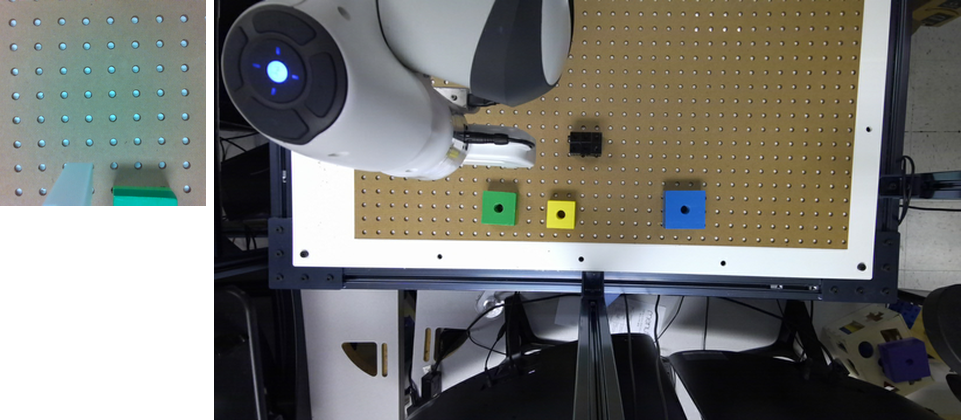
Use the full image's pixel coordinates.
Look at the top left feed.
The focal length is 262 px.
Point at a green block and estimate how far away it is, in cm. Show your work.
Position in the image: (142, 196)
Endpoints: (113, 195), (175, 195)
Span in pixels = 175 - 113 = 62 px
Actual span ≈ 5.9 cm
Depth = focal length · actual span / span in pixels = 262 · 5.9 / 62 = 24.9 cm
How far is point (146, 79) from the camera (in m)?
0.27
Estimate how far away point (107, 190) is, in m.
0.28
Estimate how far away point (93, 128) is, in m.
0.28
